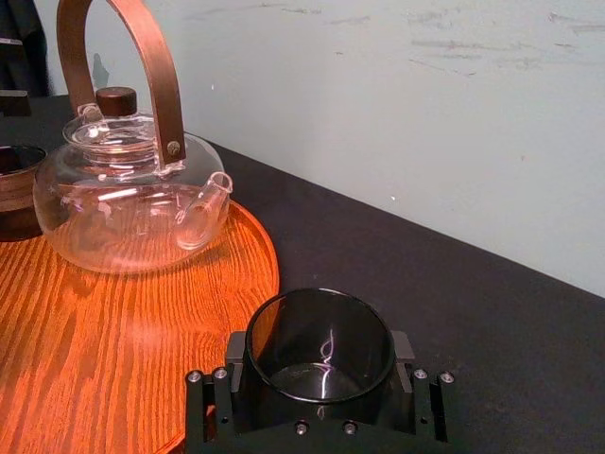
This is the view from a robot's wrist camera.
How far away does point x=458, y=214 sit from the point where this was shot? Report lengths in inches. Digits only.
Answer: 13.8
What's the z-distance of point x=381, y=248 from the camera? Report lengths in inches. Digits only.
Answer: 12.9
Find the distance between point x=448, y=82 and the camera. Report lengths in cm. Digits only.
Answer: 31.4
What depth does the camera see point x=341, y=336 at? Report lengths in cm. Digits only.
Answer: 19.4
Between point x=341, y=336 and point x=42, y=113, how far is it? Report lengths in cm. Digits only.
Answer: 68.6
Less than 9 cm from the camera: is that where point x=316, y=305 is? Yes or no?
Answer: no
